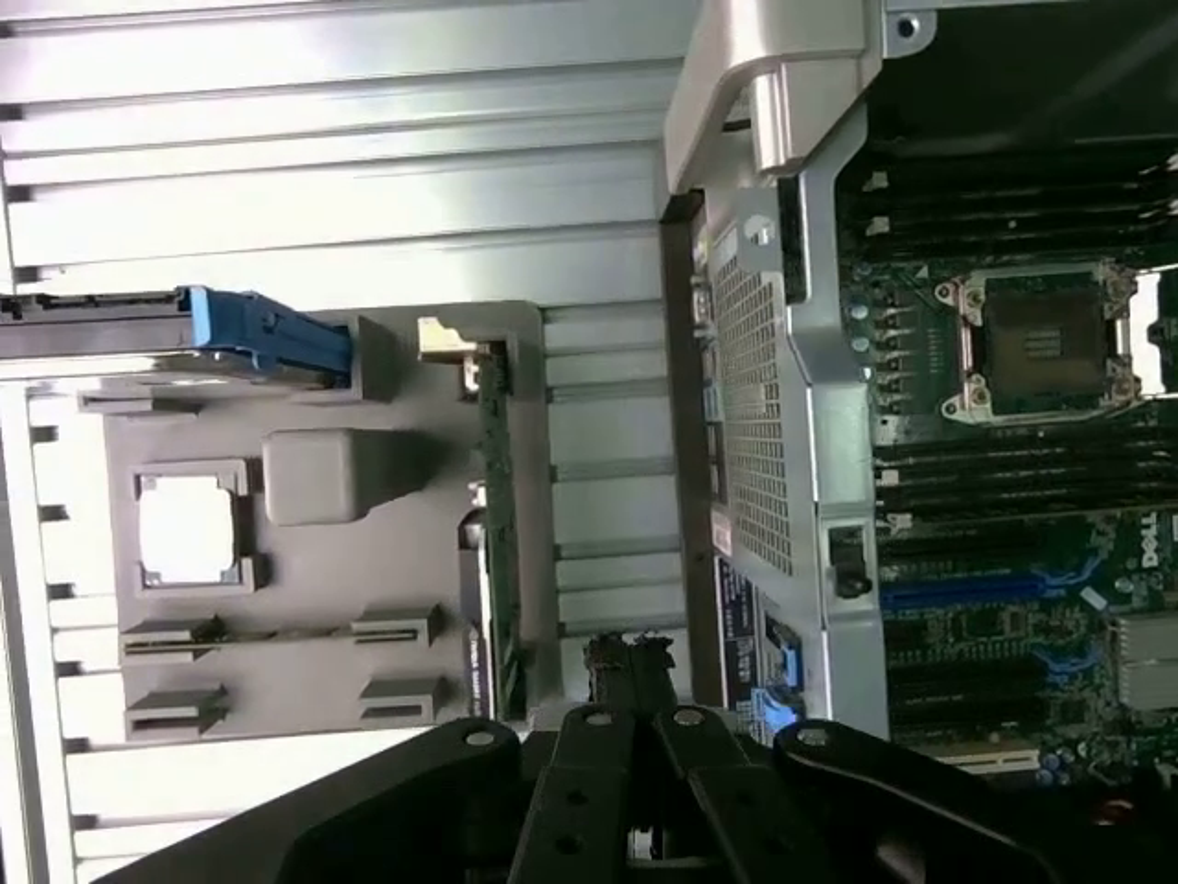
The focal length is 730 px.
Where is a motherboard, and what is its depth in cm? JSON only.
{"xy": [1013, 290], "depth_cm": 34.6}
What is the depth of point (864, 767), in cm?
9.5
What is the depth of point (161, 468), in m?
0.346
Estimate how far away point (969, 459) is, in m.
0.348
